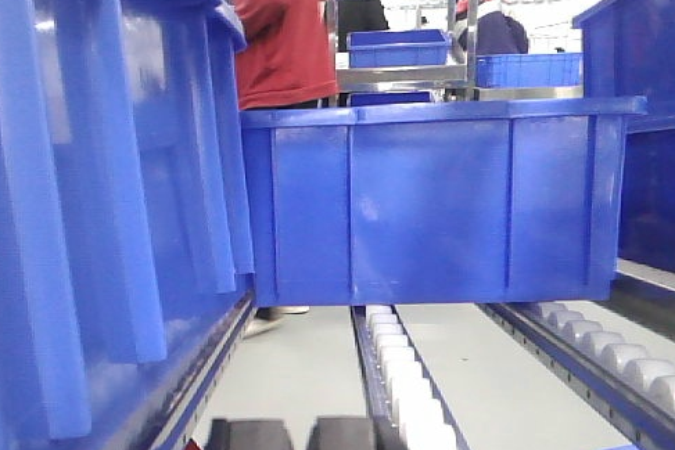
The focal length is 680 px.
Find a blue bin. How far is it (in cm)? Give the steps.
Pixel: (462, 202)
Edge pixels: (252, 208), (619, 198)
Apparent size = sqrt((619 - 252)^2 + (208 - 198)^2) = 367 px
Actual size ≈ 31.5 cm
Distance = focal length * actual size / apparent size = 680 * 31.5 / 367 = 58.4 cm
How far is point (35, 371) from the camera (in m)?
0.212
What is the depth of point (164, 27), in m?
0.370
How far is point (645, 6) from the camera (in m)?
0.714
